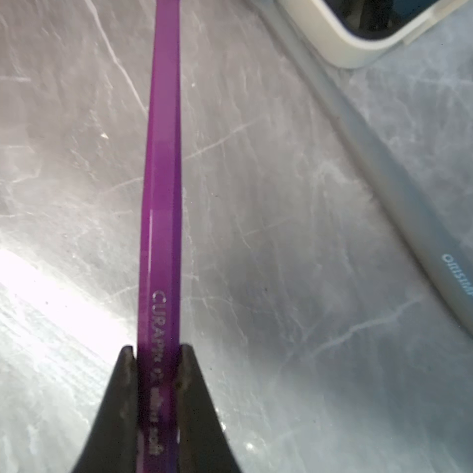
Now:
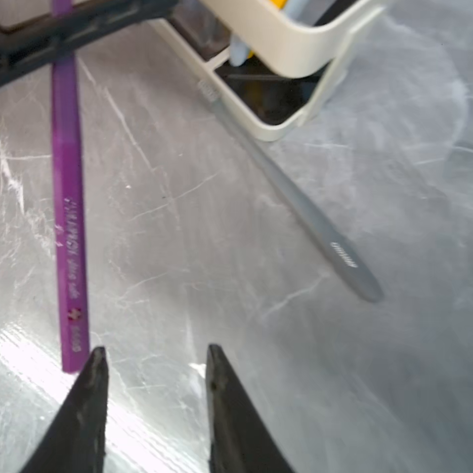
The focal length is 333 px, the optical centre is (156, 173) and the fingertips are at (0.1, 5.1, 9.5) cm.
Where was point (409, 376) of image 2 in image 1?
out of view
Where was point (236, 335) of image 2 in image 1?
[266, 378]
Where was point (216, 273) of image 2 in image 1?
[242, 285]
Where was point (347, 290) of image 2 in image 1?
[448, 325]
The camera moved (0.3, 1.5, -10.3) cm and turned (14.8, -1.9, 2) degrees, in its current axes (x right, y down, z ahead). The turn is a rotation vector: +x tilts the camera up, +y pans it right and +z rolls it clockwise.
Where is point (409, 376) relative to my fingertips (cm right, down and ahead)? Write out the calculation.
In image 1: out of view, so can't triangulate
Estimated depth: about 19.8 cm
Right of the camera: about 15.1 cm
Down from the camera: about 11.3 cm
From the fingertips = (right, down, depth) - fingertips = (15.1, 11.3, 19.8) - (0.1, 5.1, 9.5) = (15.0, 6.2, 10.3) cm
Would the fingertips close on that exact spot? no
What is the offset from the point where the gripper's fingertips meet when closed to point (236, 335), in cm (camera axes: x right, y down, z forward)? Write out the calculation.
In image 1: (266, 378)
Lens distortion: small
Corrected for the turn = (266, 378) rotated by (-14.8, 1.9, -2) degrees = (317, 522)
Parallax in y = 522 - 335 = 187 px
Pixels from centre = 522 - 173 = 349 px
Depth = (focal length * move down - pixels from centre * move ahead) / parallax = (333 * 1.5 - 349 * (-10.3)) / 187 = (499.5 - (-3594.7)) / 187 = 4094.2 / 187 = 21.9 cm
Right of the camera: about 5.3 cm
Down from the camera: about 9.9 cm
From the fingertips = (right, down, depth) - fingertips = (5.3, 9.9, 21.9) - (0.1, 5.1, 9.5) = (5.2, 4.8, 12.4) cm
Would the fingertips close on that exact spot? no
